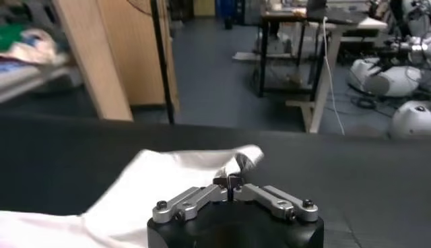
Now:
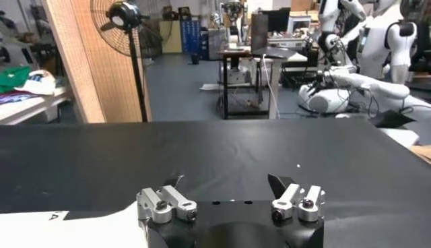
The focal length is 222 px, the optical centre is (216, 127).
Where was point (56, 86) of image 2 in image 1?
[57, 52]
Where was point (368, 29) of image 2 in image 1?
out of view
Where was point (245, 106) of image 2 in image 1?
[283, 82]
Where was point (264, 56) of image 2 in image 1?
[325, 21]
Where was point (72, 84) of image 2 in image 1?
[74, 50]
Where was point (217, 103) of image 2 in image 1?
[251, 76]
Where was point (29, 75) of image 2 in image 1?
[23, 36]
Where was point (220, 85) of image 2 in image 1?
[256, 55]
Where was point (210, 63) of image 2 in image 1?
[245, 29]
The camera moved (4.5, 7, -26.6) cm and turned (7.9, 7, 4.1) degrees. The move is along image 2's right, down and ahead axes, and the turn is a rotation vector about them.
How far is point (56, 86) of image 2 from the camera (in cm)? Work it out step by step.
Same point in image 1: (57, 52)
Lens distortion: small
Corrected for the turn = (57, 52) rotated by (-7.9, -7, -4.1) degrees = (14, 92)
Parallax in x = 14 − 56 = -42 px
Pixels from centre = 14 − 216 = -202 px
Depth = (focal length × move right − pixels from centre × move ahead) / parallax = (222 × 4.5 − (-202) × (-26.6)) / (-42) = (999 − 5373.2) / (-42) = -4374.2 / (-42) = 104.1 cm
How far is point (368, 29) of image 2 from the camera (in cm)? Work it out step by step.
Same point in image 1: out of view, so can't triangulate
Estimated depth ≈ 147.4 cm
